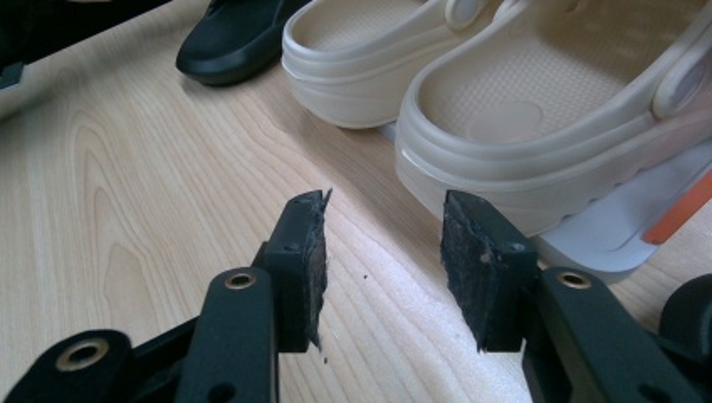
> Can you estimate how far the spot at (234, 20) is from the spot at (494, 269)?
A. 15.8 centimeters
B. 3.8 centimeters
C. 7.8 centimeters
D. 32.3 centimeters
D.
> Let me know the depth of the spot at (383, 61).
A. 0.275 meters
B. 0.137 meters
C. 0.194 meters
C.
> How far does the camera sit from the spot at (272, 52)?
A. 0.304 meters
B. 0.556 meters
A.
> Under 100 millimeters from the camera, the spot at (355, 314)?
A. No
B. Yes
A.
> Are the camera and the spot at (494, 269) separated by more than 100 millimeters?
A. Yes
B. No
B.
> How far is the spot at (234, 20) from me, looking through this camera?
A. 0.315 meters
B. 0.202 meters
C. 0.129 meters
A.
